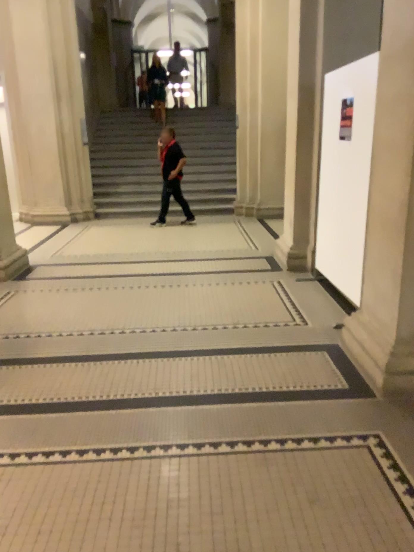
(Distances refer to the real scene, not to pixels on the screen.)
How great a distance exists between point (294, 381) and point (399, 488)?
3.16 ft

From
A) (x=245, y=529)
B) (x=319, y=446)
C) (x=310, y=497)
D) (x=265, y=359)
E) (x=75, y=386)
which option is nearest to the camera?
(x=245, y=529)

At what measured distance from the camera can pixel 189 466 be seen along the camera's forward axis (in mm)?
2104

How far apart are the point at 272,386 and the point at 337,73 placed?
269cm

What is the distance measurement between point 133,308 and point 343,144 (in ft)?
7.29

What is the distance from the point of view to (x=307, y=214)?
15.7 feet

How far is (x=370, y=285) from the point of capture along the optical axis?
9.41ft

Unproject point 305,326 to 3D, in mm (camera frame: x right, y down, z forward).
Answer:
(761, 385, 3604)

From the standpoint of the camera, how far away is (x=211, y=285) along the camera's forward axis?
4.62 metres

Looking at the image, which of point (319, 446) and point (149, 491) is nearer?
point (149, 491)

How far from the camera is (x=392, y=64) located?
2.42 meters

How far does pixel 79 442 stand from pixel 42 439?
0.20 metres

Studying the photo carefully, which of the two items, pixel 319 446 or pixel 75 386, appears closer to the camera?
pixel 319 446

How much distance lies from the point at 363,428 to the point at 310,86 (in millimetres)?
3479

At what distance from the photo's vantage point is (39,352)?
130 inches

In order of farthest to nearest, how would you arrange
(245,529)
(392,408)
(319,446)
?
(392,408) > (319,446) > (245,529)

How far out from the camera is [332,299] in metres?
4.17

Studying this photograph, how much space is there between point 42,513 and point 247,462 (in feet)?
2.91

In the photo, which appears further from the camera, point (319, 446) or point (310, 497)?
point (319, 446)

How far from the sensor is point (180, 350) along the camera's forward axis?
329cm

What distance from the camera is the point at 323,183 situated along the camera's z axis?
4369mm

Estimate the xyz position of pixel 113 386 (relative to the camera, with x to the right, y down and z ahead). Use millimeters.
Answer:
(-564, 665, 2825)

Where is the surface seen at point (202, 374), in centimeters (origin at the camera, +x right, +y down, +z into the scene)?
(-3, 62, 294)
